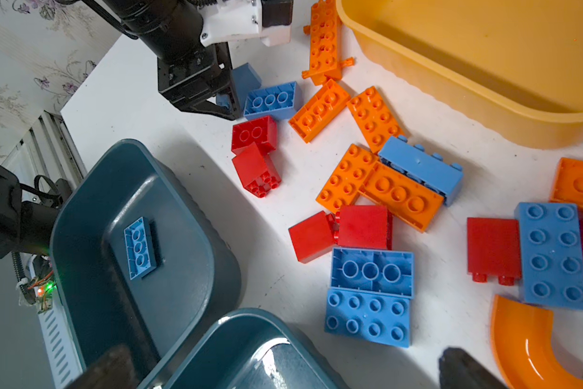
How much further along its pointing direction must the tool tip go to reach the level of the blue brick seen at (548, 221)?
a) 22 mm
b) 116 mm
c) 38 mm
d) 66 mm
b) 116 mm
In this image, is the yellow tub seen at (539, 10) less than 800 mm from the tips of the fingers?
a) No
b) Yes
b) Yes
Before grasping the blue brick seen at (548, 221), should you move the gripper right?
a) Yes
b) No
a) Yes
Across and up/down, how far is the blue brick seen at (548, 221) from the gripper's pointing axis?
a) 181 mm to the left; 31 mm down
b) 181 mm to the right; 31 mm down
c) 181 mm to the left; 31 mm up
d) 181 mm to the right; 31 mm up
b) 181 mm to the right; 31 mm down
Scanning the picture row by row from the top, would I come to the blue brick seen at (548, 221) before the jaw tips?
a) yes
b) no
a) yes
